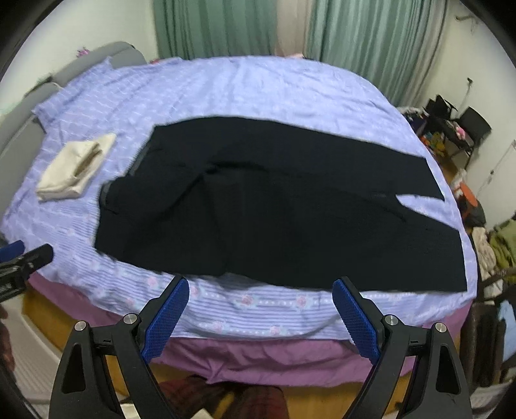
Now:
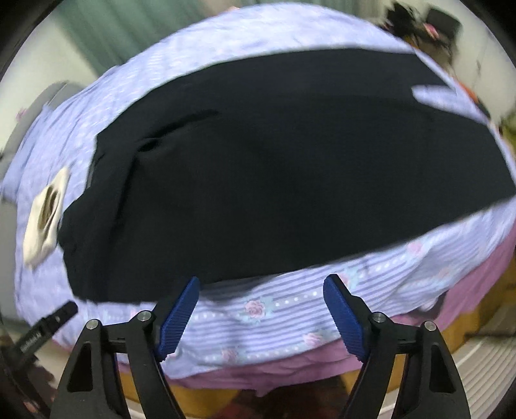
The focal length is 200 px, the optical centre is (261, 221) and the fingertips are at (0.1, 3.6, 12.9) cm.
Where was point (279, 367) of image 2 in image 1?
[241, 352]
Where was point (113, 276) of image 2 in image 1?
[146, 248]
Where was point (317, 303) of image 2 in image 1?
[284, 309]
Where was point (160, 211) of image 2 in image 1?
[207, 221]
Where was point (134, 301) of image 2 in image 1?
[155, 270]
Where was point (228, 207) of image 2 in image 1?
[253, 236]
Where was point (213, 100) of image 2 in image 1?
[263, 155]
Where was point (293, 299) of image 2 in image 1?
[271, 302]
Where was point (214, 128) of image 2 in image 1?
[261, 184]
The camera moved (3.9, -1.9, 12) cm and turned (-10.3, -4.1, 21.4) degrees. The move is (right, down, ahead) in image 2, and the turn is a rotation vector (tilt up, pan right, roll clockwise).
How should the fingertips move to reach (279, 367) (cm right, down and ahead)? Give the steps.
In image 1: (241, 352)
Lens distortion: too large to triangulate
Estimated depth ≈ 18.0 cm
Right of the camera ≈ 2.0 cm
Down from the camera ≈ 16.5 cm
Offset = (right, down, depth) - fingertips = (2.0, 16.5, 18.0) - (0.1, 3.6, 12.9) = (1.9, 12.9, 5.1) cm
Would closing now pinch that exact spot? no
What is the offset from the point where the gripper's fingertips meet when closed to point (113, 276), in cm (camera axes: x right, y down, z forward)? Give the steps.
In image 1: (146, 248)
Lens distortion: too large to triangulate
Estimated depth ≈ 19.6 cm
Right of the camera ≈ -18.9 cm
Down from the camera ≈ 7.1 cm
Offset = (right, down, depth) - fingertips = (-18.9, 7.1, 19.6) - (0.1, 3.6, 12.9) = (-19.0, 3.5, 6.7) cm
Would closing now pinch that exact spot? no
